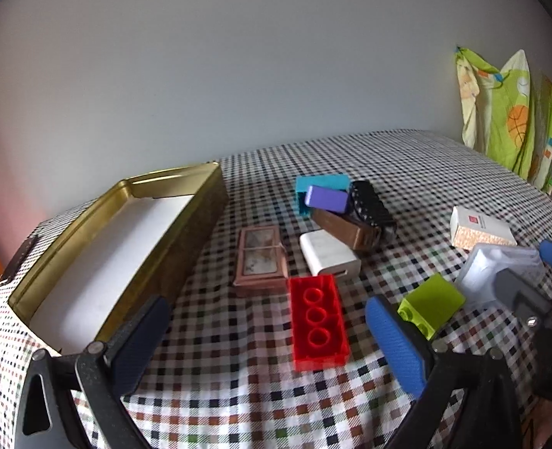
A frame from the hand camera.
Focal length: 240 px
The purple block @ <328, 199> has a depth from the camera of 18.7 cm.
In camera coordinates, the lime brick @ <431, 304> has a depth of 9.9 cm.
Pixel <188, 34> lies at roughly 29.6 cm from the camera.
The range from the camera to the white charger @ <330, 252> is 16.0 cm.
Of the pair the open gold tin @ <120, 255> and the brown framed box @ <261, 261>, the one farther out is the open gold tin.
From where the picture was taken, the red brick @ <319, 322> is about 11.2 cm away.
